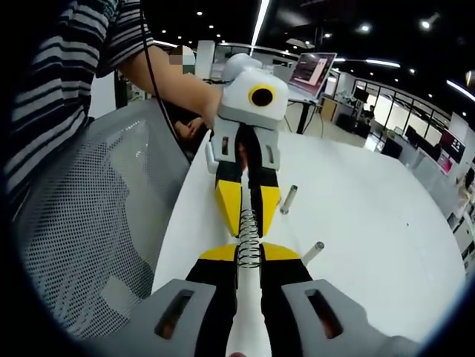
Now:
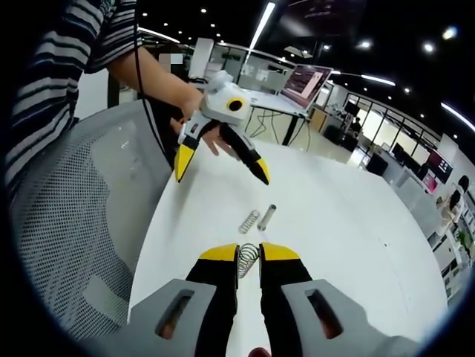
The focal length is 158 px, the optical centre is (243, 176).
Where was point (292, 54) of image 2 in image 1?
[294, 46]
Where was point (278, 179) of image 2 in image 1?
[296, 165]
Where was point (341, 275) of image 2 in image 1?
[367, 257]
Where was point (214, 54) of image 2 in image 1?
[217, 55]
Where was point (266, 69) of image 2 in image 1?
[271, 64]
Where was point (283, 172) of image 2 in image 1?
[301, 159]
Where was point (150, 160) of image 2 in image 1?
[167, 155]
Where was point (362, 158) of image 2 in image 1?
[376, 144]
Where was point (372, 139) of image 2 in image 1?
[384, 124]
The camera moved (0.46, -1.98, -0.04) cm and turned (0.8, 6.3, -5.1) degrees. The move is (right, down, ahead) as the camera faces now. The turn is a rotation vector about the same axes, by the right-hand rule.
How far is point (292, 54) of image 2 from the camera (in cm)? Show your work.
In image 1: (294, 46)
Lens distortion: too large to triangulate
Estimated depth ≈ 420.6 cm
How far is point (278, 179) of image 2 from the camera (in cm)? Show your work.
In image 1: (296, 165)
Lens distortion: small
With the camera's turn undone = (296, 165) rotated by (-0.8, -6.3, 5.1) degrees = (278, 171)
Shift in y = 171 - 179 = -8 px, too small to triangulate
Estimated depth ≈ 42.4 cm
